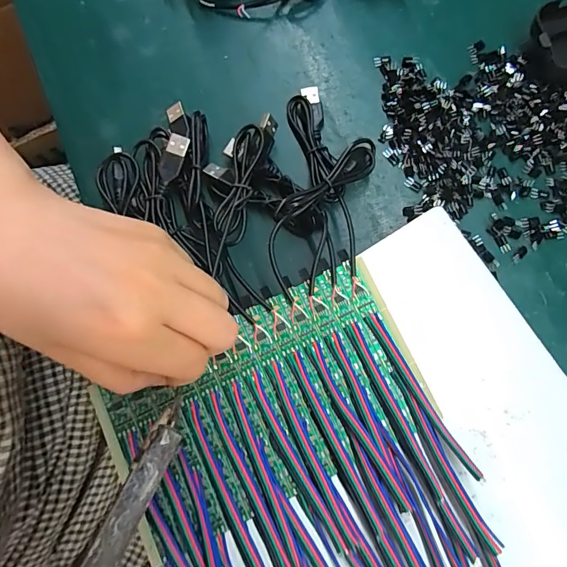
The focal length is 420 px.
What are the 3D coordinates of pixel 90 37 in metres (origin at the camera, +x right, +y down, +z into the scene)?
(-0.139, -0.180, 0.310)

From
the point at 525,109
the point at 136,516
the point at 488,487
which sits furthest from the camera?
the point at 525,109

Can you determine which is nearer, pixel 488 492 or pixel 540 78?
pixel 488 492

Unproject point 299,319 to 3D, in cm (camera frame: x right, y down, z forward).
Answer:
(1.0, 1.9, 23.6)

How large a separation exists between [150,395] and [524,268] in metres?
0.24

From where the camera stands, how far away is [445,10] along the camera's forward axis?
0.29 meters

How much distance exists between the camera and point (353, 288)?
234 mm

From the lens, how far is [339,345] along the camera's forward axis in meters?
0.23

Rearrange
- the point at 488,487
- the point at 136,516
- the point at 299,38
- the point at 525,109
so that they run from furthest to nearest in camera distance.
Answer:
the point at 299,38, the point at 525,109, the point at 488,487, the point at 136,516

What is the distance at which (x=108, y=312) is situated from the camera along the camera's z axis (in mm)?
168

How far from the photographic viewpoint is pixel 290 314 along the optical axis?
0.24 meters

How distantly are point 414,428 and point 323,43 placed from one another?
0.863 ft

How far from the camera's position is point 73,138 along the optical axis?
0.29 meters

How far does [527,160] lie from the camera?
26.5 cm

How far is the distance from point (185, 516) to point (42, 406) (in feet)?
0.42

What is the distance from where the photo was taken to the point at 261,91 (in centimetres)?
29.2

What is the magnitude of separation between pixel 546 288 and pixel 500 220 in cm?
5.3

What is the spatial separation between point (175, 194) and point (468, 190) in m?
0.19

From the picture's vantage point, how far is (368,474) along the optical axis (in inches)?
8.64

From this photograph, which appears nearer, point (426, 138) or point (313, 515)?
point (313, 515)

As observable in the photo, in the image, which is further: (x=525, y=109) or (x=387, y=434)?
(x=525, y=109)

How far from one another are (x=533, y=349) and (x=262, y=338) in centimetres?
14.9

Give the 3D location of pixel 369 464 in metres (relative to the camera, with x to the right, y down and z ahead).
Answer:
(0.046, 0.093, 0.220)
